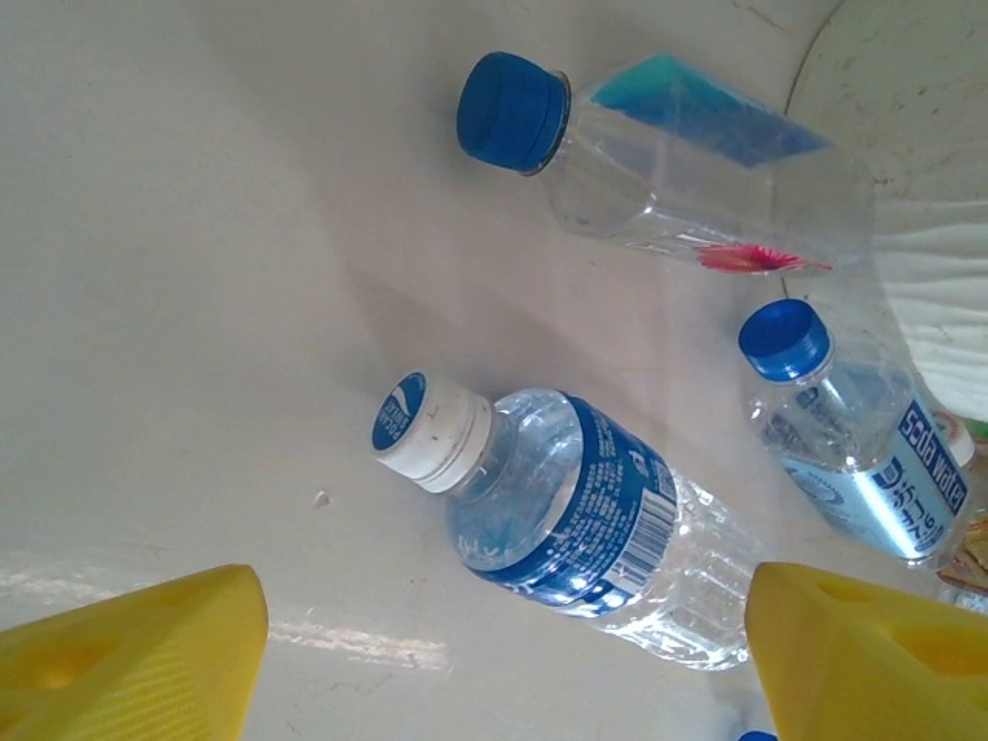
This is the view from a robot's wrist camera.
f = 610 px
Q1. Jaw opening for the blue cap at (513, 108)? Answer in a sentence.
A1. The blue cap at (513, 108) is approximately 32 millimetres in width.

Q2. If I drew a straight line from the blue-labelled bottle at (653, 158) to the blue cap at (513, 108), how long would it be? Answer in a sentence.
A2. The real-world distance between the blue-labelled bottle at (653, 158) and the blue cap at (513, 108) is approximately 44 millimetres.

